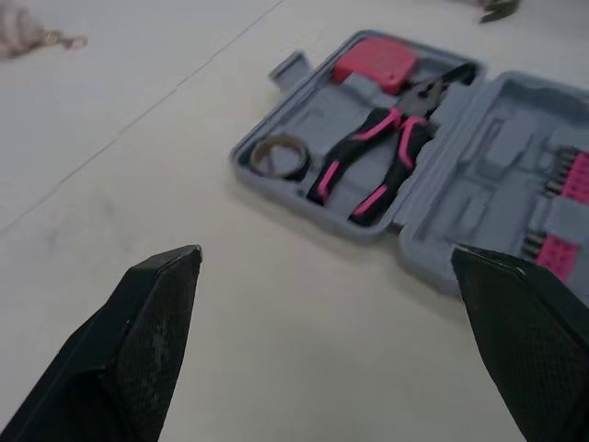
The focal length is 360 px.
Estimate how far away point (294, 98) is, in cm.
28.4
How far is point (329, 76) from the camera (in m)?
0.30
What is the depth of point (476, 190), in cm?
22.9
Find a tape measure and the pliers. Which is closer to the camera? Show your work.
Tape measure: pixel (376, 63), depth ≈ 29.7 cm
Pliers: pixel (405, 147), depth ≈ 24.4 cm
Compare the depths: 24.4 < 29.7
Closer: pliers
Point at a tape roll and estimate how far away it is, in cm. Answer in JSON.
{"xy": [278, 155], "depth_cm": 25.6}
